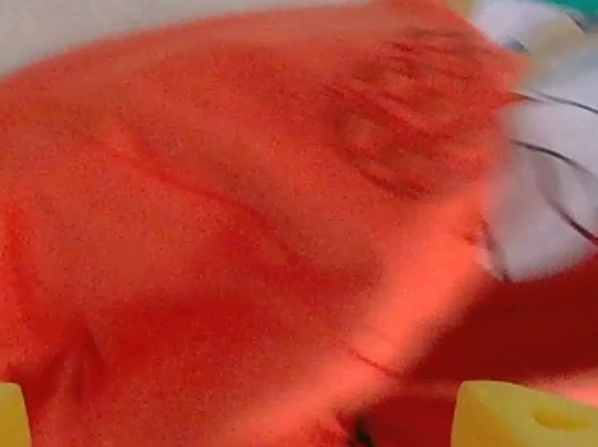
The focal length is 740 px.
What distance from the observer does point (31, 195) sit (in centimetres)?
18.7

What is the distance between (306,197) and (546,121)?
2.43 inches

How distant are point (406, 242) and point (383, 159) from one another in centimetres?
2.1

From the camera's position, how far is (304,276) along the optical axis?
6.84 inches

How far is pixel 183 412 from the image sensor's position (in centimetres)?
17.7

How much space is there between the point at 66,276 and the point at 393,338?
8.2cm

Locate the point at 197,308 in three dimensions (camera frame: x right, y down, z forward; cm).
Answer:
(-2.5, 2.0, 18.0)

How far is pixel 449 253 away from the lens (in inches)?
6.95

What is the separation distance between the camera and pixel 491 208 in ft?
0.59

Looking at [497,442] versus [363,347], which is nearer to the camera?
[497,442]

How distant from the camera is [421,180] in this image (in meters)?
0.18

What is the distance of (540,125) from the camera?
18.4 centimetres

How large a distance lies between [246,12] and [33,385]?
0.19 meters

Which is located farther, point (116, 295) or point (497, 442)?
point (116, 295)

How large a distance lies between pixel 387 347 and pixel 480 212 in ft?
0.13

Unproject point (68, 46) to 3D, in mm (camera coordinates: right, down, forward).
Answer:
(-83, -64, 256)

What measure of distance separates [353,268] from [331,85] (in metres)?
0.05

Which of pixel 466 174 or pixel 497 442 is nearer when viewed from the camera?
pixel 497 442

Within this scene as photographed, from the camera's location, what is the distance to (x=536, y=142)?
183 mm

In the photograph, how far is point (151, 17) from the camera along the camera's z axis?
28.2 cm

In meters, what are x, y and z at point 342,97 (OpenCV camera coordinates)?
(0.011, -0.032, 0.184)
